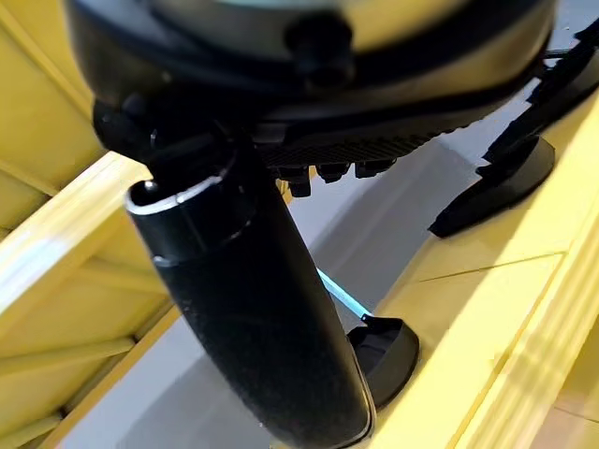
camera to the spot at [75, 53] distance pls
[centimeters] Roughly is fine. About 5 centimeters from the camera.
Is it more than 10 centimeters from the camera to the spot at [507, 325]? yes
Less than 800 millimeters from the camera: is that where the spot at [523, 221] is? yes
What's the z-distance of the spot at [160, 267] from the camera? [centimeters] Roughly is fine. Maybe 6 centimeters.
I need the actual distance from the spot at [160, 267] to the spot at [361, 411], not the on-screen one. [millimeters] Looks like 74 millimeters.
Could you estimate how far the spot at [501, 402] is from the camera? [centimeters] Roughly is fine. About 24 centimeters.
